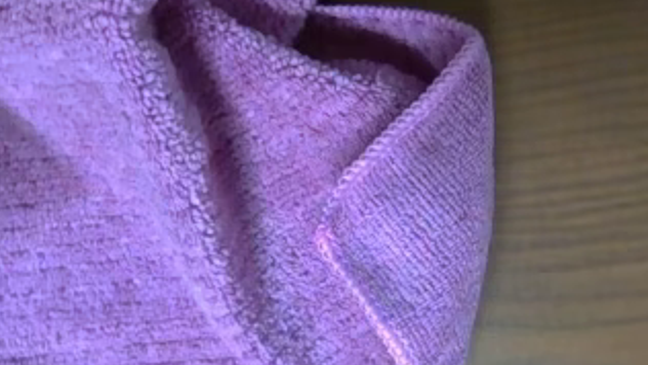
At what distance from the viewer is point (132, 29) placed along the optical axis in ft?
0.545

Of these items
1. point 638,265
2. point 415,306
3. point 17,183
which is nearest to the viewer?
point 415,306

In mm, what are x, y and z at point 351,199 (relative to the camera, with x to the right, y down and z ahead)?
(7, 5, 167)

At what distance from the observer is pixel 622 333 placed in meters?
0.209

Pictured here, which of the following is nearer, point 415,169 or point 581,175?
point 415,169

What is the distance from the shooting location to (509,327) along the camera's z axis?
21.4cm

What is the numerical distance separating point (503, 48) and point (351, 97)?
0.060m

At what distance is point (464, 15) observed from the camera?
0.210m

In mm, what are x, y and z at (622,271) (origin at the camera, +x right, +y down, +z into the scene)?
(97, 29, 208)

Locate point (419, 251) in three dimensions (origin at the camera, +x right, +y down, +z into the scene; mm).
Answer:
(25, 18, 168)

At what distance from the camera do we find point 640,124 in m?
0.205

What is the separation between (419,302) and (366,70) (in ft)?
0.221

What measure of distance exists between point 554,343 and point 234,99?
12.8 cm

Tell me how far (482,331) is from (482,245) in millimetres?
53

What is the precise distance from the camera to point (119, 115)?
18.1cm

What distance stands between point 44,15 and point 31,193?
72 millimetres

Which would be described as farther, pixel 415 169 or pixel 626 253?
pixel 626 253

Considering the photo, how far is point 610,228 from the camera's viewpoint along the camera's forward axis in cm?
20.8

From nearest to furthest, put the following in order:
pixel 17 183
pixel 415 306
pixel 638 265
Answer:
pixel 415 306 → pixel 638 265 → pixel 17 183

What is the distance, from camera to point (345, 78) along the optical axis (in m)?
0.181

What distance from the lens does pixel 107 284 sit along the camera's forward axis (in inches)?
8.80

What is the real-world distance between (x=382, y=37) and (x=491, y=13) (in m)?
0.037

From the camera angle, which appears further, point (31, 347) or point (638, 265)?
point (31, 347)
